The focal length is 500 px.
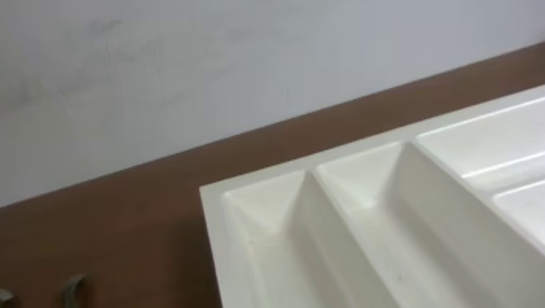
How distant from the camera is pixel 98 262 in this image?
1.491ft

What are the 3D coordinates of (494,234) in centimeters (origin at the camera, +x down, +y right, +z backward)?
(5.0, 13.4, -32.1)

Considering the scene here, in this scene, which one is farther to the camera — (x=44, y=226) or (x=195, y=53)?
(x=195, y=53)

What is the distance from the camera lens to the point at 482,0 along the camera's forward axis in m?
0.647

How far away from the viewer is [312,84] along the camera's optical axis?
2.101ft

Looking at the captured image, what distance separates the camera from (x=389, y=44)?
0.643m

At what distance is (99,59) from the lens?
1.881 ft

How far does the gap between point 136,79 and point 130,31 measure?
0.181 ft

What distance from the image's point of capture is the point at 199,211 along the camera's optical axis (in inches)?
19.70

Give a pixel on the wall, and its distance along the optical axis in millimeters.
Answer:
(19, 47), 548 millimeters

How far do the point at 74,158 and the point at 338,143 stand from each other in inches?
12.70

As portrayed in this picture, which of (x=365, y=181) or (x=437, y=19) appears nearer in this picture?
(x=365, y=181)

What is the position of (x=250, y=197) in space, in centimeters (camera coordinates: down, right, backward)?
(3.6, -1.9, -41.4)

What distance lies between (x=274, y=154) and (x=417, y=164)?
0.652 feet

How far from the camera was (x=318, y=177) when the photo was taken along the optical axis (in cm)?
41.0

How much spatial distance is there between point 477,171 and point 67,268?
14.99 inches

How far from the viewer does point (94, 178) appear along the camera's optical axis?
62.4cm

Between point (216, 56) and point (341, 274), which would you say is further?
point (216, 56)
